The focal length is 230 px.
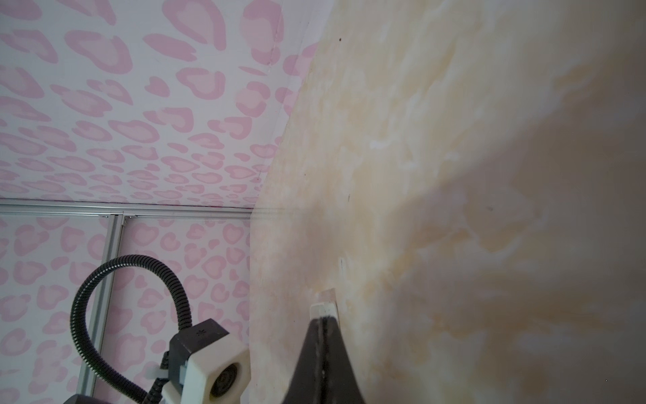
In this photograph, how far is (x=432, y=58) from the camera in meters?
0.10

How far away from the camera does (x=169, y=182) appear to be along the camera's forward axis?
60.9cm

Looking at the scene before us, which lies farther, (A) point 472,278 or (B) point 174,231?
(B) point 174,231

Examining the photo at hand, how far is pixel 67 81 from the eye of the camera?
313mm

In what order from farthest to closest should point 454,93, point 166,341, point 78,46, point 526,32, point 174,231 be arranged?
point 174,231 → point 166,341 → point 78,46 → point 454,93 → point 526,32

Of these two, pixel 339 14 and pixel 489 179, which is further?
pixel 339 14

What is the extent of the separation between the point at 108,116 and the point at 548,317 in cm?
54.9

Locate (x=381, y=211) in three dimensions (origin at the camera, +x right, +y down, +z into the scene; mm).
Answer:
(35, 5, 133)

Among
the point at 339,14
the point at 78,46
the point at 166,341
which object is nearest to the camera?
the point at 339,14

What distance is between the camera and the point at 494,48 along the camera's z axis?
0.08 m

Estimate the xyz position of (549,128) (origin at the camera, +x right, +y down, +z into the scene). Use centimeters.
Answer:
(6.6, -2.0, 6.5)

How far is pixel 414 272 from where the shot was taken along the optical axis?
4.25 inches

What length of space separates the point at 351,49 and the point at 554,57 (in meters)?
0.14

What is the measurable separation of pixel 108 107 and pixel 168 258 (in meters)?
0.51

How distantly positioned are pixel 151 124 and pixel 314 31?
32.7 cm

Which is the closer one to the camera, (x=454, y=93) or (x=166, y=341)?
(x=454, y=93)

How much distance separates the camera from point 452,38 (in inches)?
3.73

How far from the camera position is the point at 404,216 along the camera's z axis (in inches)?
4.53

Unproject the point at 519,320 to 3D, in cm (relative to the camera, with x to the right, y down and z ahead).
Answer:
(6.1, 3.4, 6.9)

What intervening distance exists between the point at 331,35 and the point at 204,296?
0.79 m

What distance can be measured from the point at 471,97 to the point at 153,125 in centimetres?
48.6

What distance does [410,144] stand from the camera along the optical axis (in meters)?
0.11

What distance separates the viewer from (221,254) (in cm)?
79.7
